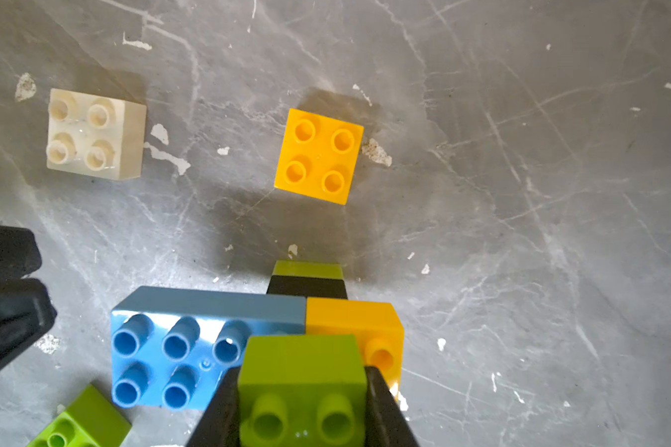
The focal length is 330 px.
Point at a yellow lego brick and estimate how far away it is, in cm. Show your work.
Position in the image: (321, 141)
Opposite edges: (281, 147), (355, 165)
Apparent span = sqrt((355 - 281)^2 + (165 - 147)^2) = 76 px
Real span ≈ 3.1 cm
Distance from the camera = focal length * real span / apparent span = 330 * 3.1 / 76 = 13.5 cm
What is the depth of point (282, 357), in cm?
8.4
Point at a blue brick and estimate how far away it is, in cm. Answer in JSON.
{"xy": [178, 332], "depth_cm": 10.5}
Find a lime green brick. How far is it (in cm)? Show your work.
Position in the image: (301, 384)
Opposite edges: (239, 413), (364, 413)
Apparent span = 364 - 239 = 125 px
Real span ≈ 2.9 cm
Distance from the camera = focal length * real span / apparent span = 330 * 2.9 / 125 = 7.7 cm
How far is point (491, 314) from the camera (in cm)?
16.5
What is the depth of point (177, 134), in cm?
15.9
